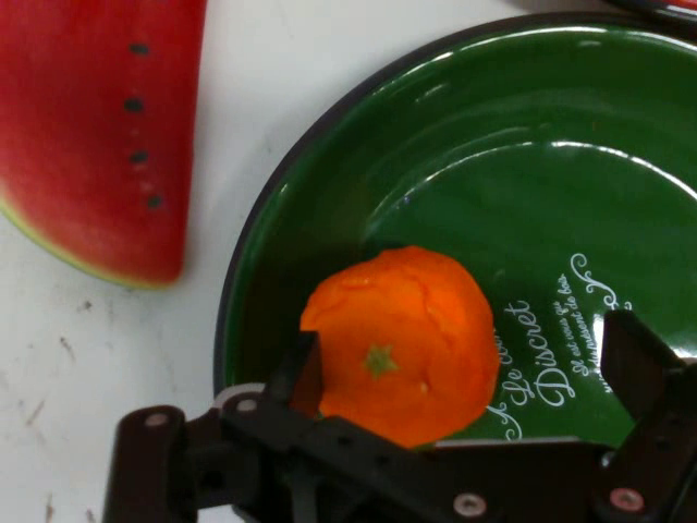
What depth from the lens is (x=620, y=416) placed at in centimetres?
22.9

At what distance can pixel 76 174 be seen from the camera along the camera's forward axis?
21.0 centimetres

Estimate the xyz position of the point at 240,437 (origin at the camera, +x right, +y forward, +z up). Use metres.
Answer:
(-0.021, 0.128, -0.034)

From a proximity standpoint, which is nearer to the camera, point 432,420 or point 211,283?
point 432,420

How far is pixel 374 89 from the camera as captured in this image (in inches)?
8.09

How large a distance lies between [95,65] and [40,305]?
0.294 feet

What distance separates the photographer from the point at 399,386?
180 millimetres

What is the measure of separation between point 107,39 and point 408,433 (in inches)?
6.08

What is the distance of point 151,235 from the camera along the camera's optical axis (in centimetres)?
22.3

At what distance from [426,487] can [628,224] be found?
0.16 metres

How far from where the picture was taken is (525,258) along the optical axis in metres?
0.23

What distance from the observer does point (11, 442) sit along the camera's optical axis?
0.796ft

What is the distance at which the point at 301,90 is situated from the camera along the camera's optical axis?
235 millimetres

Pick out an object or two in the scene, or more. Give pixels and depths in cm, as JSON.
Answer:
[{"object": "orange", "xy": [400, 344], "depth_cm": 18.0}]

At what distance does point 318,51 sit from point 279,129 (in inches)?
1.20

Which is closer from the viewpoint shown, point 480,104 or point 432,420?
point 432,420

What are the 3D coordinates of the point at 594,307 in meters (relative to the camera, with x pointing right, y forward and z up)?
(0.084, 0.228, -0.016)

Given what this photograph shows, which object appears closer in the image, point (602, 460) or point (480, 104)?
point (602, 460)
